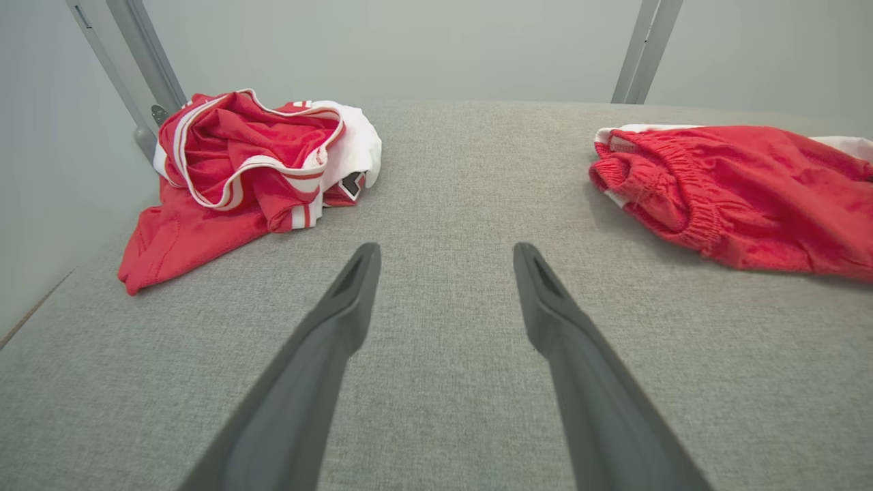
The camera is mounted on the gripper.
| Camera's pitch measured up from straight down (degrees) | 39 |
